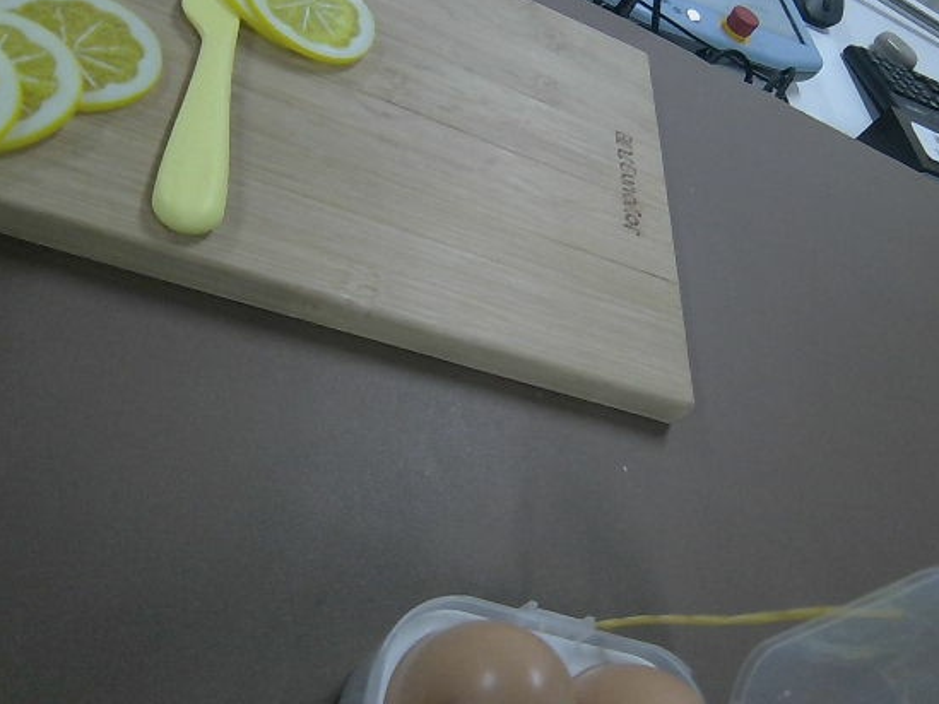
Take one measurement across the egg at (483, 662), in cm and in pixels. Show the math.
Actual span ~ 4.0 cm
Edge pixels: (399, 662), (561, 662)
Span in pixels = 561 - 399 = 162 px
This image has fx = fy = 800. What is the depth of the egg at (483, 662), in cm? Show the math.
Distance from the camera = focal length * actual span / span in pixels = 800 * 4.0 / 162 = 19.8 cm
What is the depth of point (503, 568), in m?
0.260
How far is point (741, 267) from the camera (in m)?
0.416
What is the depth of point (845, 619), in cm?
20.2
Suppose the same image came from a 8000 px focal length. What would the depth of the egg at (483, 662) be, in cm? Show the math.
Distance from the camera = focal length * actual span / span in pixels = 8000 * 4.0 / 162 = 197.5 cm
